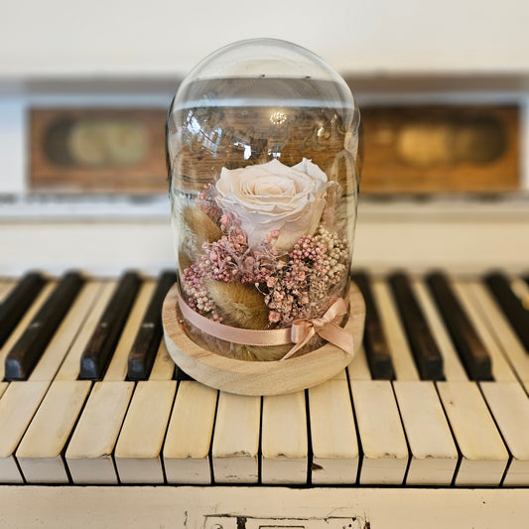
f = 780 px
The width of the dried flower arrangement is 3.3 inches.
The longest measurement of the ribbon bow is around 1.5 inches.
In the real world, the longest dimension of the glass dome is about 6.1 inches.
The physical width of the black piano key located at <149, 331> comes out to 0.5 inches.
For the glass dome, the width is 3.5 inches.
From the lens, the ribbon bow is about 15.0 inches away.
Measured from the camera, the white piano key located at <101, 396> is 15.5 inches away.
